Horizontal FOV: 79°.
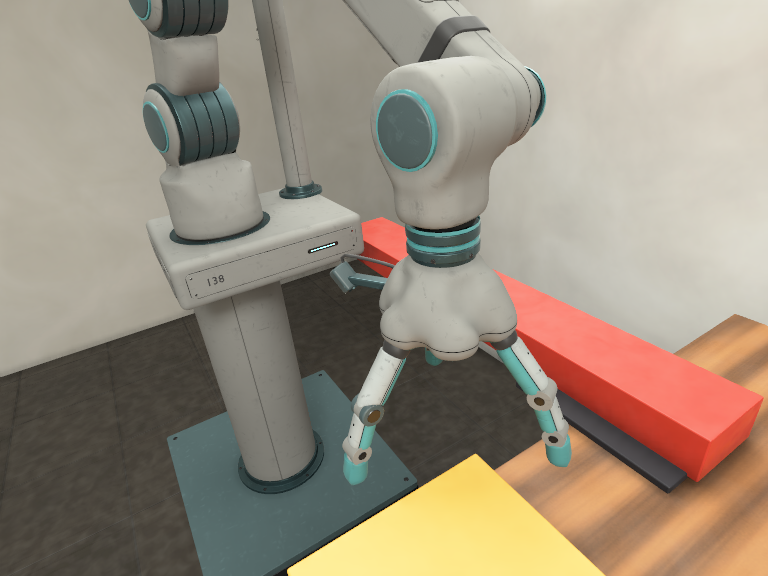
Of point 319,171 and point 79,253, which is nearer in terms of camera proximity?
point 79,253

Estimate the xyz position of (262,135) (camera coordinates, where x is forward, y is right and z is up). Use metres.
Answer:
(2.267, -0.595, 0.747)

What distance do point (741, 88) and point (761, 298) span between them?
43.2 cm

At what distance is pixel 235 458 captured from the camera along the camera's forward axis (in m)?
1.137

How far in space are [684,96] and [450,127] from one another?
970mm

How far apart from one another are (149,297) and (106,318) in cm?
20.7

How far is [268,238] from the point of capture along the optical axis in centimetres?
75.2

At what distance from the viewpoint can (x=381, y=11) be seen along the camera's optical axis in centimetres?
38.0

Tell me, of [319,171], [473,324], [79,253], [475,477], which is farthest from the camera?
[319,171]

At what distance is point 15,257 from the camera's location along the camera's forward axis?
1.922 meters

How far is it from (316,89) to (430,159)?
2.247 metres

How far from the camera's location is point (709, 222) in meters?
1.023

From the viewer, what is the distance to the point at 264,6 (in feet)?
2.582

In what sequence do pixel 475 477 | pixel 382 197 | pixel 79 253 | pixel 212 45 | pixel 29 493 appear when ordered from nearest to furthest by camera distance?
1. pixel 475 477
2. pixel 212 45
3. pixel 29 493
4. pixel 79 253
5. pixel 382 197

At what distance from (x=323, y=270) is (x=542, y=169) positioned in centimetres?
161.6

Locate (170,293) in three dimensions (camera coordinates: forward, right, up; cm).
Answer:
(231.1, -106.6, -2.7)

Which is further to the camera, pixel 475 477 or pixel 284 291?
pixel 284 291

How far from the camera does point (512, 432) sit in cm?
152.2

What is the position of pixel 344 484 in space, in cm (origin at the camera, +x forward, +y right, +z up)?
(104.2, -8.9, -44.2)

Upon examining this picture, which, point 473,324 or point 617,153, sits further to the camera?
point 617,153

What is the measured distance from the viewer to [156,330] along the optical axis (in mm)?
2294

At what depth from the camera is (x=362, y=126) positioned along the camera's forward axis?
8.296 feet

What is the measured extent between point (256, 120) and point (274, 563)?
1929 mm
